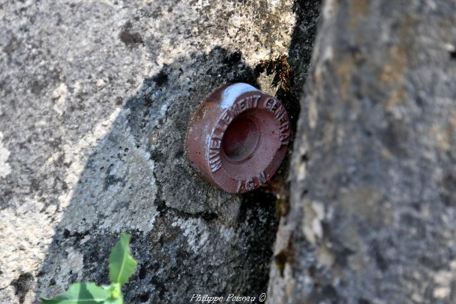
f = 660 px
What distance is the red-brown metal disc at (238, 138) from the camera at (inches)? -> 14.2 in
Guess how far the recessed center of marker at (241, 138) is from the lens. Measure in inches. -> 14.3 in
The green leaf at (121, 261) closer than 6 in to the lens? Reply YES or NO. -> NO
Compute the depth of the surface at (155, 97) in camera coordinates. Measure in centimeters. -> 34.0 cm
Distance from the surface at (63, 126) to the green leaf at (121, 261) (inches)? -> 3.0 in
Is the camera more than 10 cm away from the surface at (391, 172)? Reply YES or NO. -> YES
